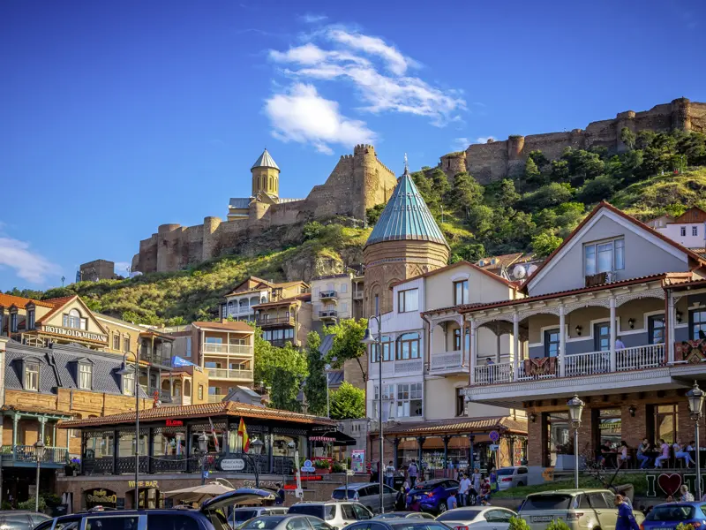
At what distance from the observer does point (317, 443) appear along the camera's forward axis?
5031 cm

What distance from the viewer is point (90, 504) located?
1847 inches

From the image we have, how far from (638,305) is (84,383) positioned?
3120 centimetres

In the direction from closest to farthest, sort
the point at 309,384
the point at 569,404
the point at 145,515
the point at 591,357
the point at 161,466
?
the point at 145,515, the point at 569,404, the point at 591,357, the point at 161,466, the point at 309,384

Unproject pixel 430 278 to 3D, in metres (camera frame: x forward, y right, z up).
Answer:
(55.94, 3.91, -0.69)

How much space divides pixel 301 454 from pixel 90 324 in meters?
32.3

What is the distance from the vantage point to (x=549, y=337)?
4169cm

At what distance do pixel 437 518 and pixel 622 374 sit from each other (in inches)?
424

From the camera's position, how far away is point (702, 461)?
111ft

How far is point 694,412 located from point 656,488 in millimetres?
5897

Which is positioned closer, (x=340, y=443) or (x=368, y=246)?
(x=340, y=443)

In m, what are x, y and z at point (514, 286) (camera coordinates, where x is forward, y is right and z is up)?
(51.88, 7.56, -1.02)

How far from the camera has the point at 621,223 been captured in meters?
39.0

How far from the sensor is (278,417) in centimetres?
4419

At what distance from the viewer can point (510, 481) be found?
132 feet

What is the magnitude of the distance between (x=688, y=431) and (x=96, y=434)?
25106 mm

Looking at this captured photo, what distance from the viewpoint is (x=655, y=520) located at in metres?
24.6

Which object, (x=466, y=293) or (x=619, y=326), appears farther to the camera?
(x=466, y=293)

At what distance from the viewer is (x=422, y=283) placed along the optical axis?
56000 mm

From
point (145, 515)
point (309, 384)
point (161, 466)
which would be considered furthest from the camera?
point (309, 384)

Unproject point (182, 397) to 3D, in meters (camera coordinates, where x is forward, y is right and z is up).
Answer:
(74.31, -11.49, -8.87)

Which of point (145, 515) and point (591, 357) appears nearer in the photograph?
point (145, 515)

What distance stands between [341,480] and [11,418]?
17535mm
